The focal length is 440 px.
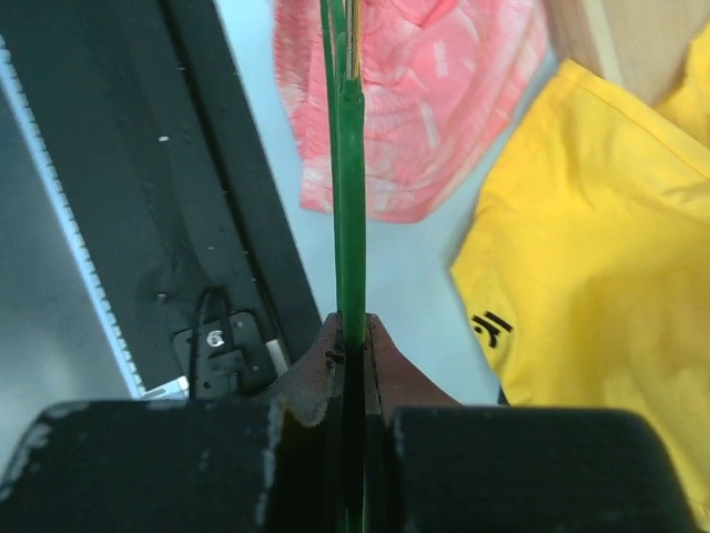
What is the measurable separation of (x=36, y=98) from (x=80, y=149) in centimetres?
4.7

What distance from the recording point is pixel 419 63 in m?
0.309

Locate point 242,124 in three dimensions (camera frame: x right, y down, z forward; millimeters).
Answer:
(-98, -120, 360)

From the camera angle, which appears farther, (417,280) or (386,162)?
(417,280)

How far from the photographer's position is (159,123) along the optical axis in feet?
1.127

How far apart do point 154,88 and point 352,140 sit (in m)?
0.316

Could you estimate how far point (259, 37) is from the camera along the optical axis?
350 mm

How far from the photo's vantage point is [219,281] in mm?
364

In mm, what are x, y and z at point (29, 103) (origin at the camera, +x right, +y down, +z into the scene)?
(-253, -126, 328)

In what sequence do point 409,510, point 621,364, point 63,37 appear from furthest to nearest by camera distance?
point 63,37 → point 621,364 → point 409,510

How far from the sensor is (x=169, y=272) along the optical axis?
1.167 feet

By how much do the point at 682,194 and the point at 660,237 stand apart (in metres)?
0.037

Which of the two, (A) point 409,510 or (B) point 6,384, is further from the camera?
(B) point 6,384

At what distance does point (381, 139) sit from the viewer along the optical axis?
323 mm

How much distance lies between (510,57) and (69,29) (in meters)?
0.337

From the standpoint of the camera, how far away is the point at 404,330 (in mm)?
393

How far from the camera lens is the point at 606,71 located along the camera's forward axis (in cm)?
33.9

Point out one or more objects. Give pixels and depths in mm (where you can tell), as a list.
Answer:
- hanger [350,167]
- shorts [433,100]: 324 mm
